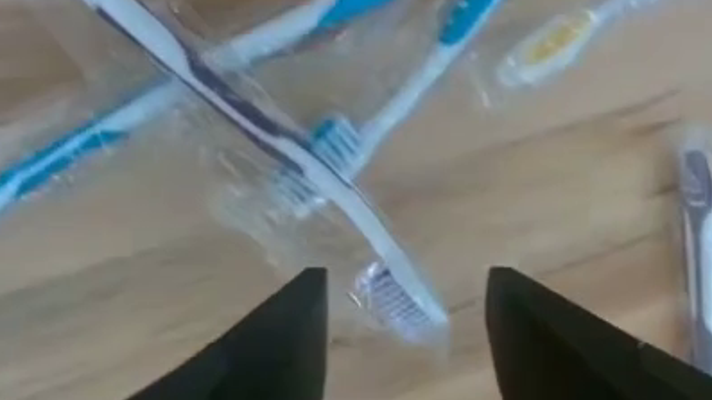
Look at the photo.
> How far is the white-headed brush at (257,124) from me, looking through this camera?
Approx. 16.3 centimetres.
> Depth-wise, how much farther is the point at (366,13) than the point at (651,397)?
Approx. 9.9 centimetres.
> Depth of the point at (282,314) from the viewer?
Approx. 8.2 centimetres.
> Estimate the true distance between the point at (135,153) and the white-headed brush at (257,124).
Approx. 3.3 centimetres.
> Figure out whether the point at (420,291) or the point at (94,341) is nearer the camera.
The point at (94,341).
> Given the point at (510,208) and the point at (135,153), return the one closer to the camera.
The point at (135,153).
